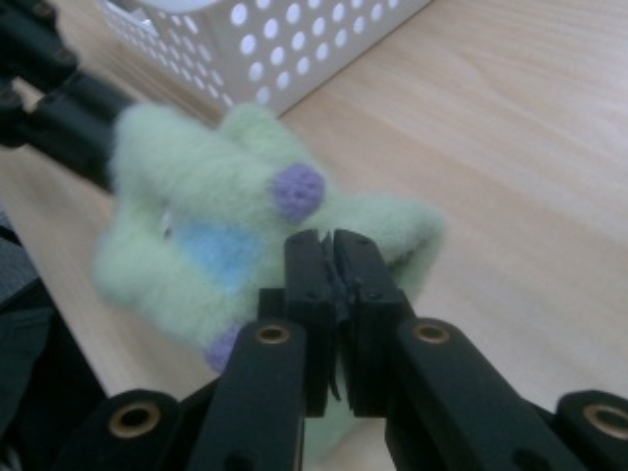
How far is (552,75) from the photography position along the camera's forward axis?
9.16 inches

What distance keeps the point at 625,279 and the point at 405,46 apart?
17.9 centimetres

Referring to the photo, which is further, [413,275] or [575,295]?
[575,295]

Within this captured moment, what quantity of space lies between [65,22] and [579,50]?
0.41 metres

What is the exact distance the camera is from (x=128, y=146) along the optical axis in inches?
4.63

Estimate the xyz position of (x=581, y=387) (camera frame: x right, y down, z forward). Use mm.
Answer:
(91, 52, 150)

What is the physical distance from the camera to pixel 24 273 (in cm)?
109.9

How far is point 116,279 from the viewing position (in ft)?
0.37

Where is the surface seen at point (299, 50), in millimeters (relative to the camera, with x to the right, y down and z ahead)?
(-8, -100, 230)

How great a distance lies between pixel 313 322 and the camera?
7.5 cm

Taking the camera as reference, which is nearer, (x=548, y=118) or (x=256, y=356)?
(x=256, y=356)

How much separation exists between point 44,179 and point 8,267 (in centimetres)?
109.2

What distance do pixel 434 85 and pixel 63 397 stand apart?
30.0 centimetres

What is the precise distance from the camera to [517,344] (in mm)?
162

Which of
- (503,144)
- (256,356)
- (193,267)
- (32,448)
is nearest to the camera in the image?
(256,356)

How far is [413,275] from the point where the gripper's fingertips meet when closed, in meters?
0.04

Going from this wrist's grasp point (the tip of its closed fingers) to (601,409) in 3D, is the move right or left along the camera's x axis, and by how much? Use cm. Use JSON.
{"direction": "right", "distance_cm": 3.6}

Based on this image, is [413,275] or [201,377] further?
[201,377]

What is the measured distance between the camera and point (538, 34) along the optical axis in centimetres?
25.2

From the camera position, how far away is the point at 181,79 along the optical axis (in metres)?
0.27

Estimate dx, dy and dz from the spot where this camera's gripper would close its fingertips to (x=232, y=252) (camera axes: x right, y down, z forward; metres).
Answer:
(-0.022, -0.002, -0.006)

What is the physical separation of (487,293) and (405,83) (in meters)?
0.14

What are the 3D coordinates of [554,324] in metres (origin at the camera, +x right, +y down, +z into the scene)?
(0.089, 0.033, 0.163)

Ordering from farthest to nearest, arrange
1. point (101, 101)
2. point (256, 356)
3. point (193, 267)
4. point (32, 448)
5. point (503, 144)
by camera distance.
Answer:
point (32, 448)
point (503, 144)
point (101, 101)
point (193, 267)
point (256, 356)

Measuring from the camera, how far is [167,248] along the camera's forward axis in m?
0.12

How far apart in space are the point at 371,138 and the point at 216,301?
6.08 inches

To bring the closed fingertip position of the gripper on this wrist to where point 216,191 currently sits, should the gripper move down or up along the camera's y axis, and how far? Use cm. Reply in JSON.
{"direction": "up", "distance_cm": 1.8}
